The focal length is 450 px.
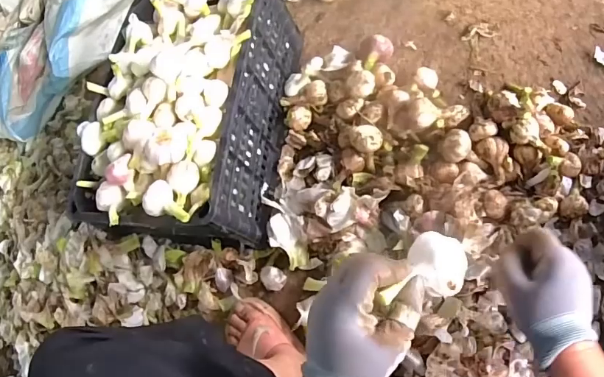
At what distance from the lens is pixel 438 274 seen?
0.342 meters

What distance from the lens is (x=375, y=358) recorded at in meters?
0.315

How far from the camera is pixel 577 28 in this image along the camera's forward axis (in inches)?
30.61

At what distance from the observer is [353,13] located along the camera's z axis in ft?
2.964

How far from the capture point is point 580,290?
32.5 centimetres
